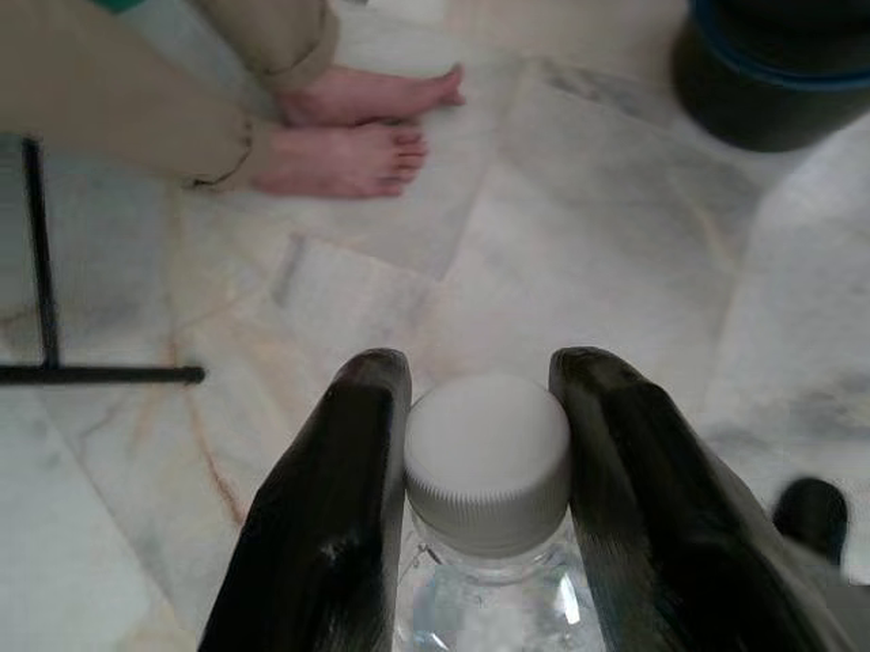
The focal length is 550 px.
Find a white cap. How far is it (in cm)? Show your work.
Location: (487, 440)
Endpoints: (488, 375), (488, 556)
Size in the image = 556 − 375 = 181 px
True size ≈ 2.9 cm
Distance = focal length × true size ÷ size in the image = 550 × 2.9 ÷ 181 = 8.8 cm
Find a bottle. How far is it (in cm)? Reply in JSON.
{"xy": [460, 481], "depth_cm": 8.1}
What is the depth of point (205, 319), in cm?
71.5
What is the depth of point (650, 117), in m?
0.689
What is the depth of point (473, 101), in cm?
71.0
